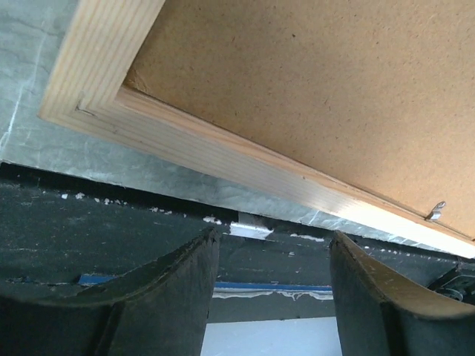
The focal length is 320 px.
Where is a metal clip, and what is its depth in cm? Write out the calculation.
Location: (433, 216)
Edges: (430, 220), (444, 201)
Span in the image = sqrt((444 - 430)**2 + (220 - 201)**2) = 24 px
Physical span ~ 1.8 cm
Distance from the camera = focal length * physical span / span in the image = 320 * 1.8 / 24 = 24.0 cm
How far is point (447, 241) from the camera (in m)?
0.275
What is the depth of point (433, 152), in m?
0.184
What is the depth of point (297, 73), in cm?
11.5
